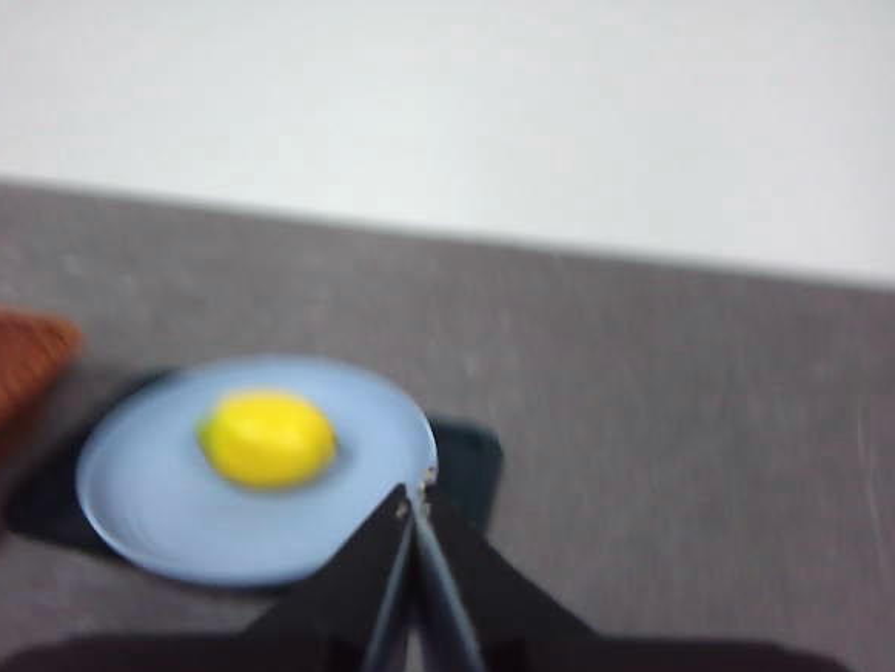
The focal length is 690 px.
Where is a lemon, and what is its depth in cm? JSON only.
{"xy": [264, 438], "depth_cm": 38.0}
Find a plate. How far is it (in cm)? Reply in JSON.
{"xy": [177, 520], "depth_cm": 38.5}
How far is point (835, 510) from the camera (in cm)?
42.4
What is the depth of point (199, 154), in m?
0.80
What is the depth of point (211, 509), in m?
0.39
